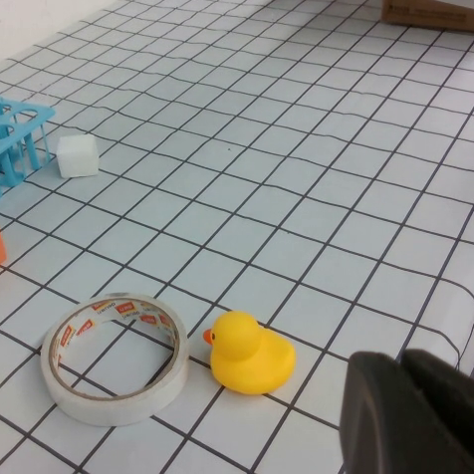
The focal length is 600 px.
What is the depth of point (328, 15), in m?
0.869
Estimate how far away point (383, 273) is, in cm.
43.6
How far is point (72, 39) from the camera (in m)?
0.892
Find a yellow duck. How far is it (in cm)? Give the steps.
Pixel: (248, 353)
Opposite edges: (209, 330), (284, 383)
Size in the image = √((284 - 209)² + (383 - 330)²) = 92 px
True size ≈ 5.4 cm
Depth = focal length · true size / size in the image = 600 · 5.4 / 92 = 35.2 cm
